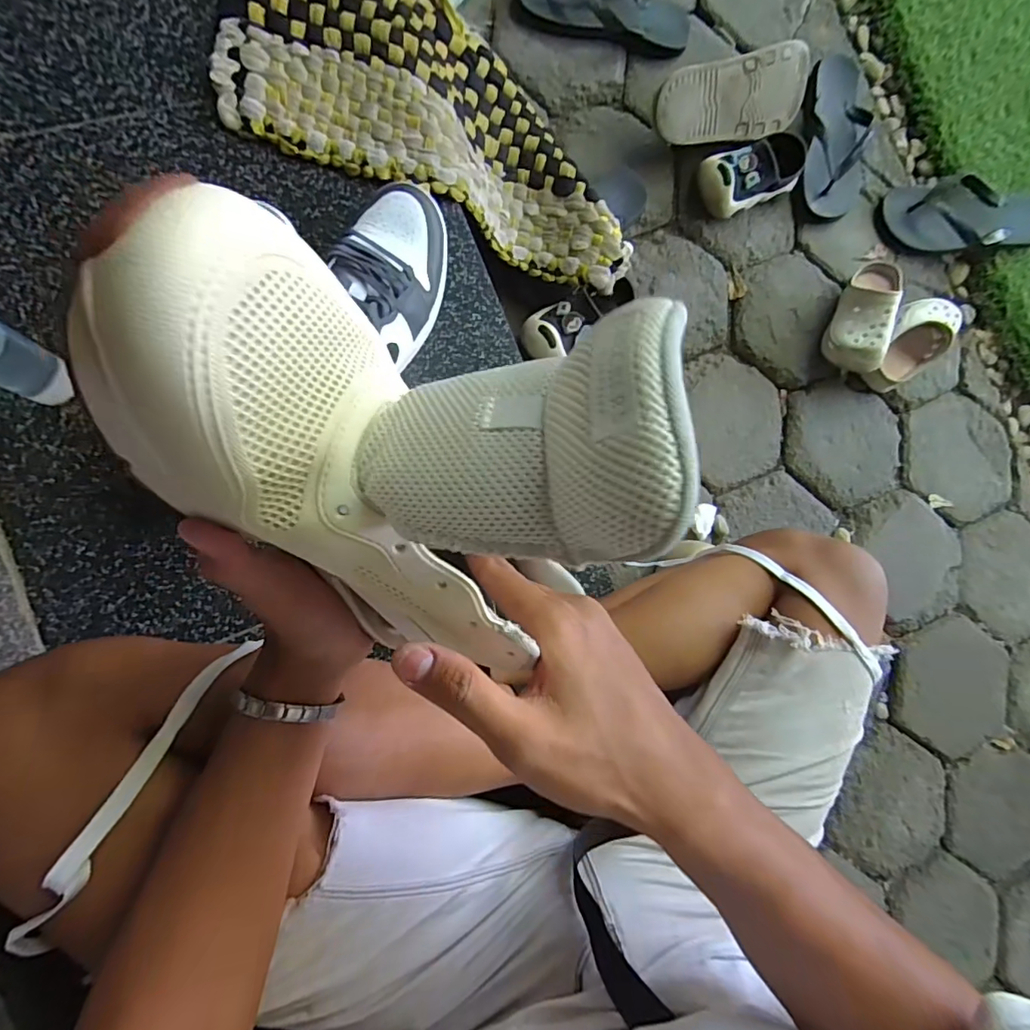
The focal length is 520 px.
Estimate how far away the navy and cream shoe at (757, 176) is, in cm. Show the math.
Opposite edges: (698, 194), (805, 148)
Physical span parallel to the image plane ≈ 17.1 cm
Span in the image = √((805 - 698)² + (194 - 148)²) = 116 px
Depth = focal length × physical span / span in the image = 520 × 17.1 / 116 = 76.7 cm
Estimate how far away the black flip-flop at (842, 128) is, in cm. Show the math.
Opposite edges: (843, 54), (833, 221)
Physical span parallel to the image plane ≈ 25.8 cm
Span in the image = √((843 - 833)² + (221 - 54)²) = 167 px
Depth = focal length × physical span / span in the image = 520 × 25.8 / 167 = 80.3 cm
